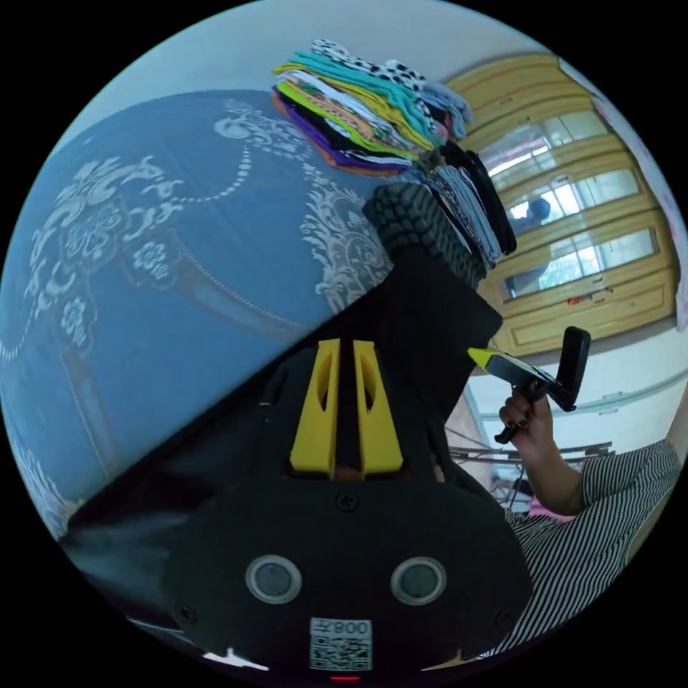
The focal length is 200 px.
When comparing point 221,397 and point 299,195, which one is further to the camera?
point 299,195

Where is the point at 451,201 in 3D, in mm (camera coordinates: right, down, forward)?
(424, -604, 610)

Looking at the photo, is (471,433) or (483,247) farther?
(471,433)

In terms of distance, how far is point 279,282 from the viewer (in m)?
0.273

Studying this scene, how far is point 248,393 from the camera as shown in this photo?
21.9 cm

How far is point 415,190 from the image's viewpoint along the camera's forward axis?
42.0cm

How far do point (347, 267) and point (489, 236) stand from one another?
2.236 ft

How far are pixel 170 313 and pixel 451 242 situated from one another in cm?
71.2

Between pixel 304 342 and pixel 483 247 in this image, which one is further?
pixel 483 247

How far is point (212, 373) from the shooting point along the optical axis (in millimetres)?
200

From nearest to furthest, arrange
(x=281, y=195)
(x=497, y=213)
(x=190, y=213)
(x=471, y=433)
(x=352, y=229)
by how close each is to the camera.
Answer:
1. (x=190, y=213)
2. (x=281, y=195)
3. (x=352, y=229)
4. (x=497, y=213)
5. (x=471, y=433)

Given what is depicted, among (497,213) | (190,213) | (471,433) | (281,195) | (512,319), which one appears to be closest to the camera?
(190,213)

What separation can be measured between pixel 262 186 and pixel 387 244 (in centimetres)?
29.3

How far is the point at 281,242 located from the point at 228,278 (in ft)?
0.352

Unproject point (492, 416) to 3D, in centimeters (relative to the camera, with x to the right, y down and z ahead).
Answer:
(170.0, 75.8, 188.9)

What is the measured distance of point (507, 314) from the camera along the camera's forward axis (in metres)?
1.285

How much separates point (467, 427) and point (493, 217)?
225.8 centimetres

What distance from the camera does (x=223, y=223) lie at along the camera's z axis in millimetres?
231

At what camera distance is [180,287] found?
190 mm

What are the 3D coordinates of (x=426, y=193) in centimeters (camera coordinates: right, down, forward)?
(26.0, -50.5, 49.9)

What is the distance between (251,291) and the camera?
24.5cm

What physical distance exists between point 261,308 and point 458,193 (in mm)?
857

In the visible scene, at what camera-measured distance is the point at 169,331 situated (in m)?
0.177
